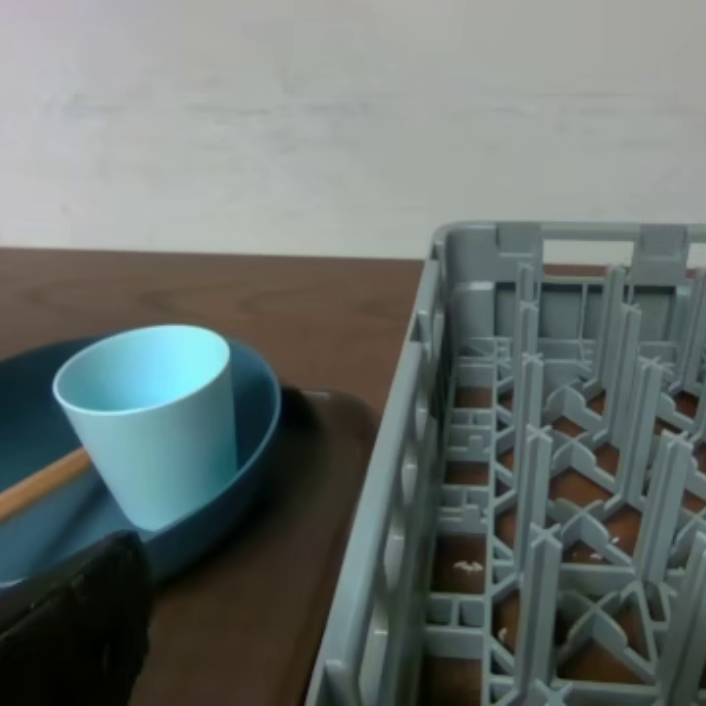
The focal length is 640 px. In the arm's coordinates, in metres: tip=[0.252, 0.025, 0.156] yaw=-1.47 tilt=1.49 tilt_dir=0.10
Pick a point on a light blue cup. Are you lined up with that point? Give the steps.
Light blue cup: at (144, 389)
Where the gripper would land if lowered straight down: below the picture
Error right in the picture: about -0.151 m
Error up in the picture: about 0.194 m
Picture right, in the arm's axes = (cos(yaw), sin(yaw)) = (cos(-1.47), sin(-1.47)) = (0.101, -0.995)
Picture up, in the arm's axes = (-sin(yaw), cos(yaw)) = (0.995, 0.101)
Move = error right * picture right + error up * picture up = -0.151 * (0.101, -0.995) + 0.194 * (0.995, 0.101) = (0.178, 0.170) m
Goal = tip + move = (0.252, 0.025) + (0.178, 0.170) = (0.430, 0.195) m
Distance to move = sqrt(0.178^2 + 0.170^2) = 0.246 m
Lined up (within 0.02 m)? 0.246 >= 0.02, so no
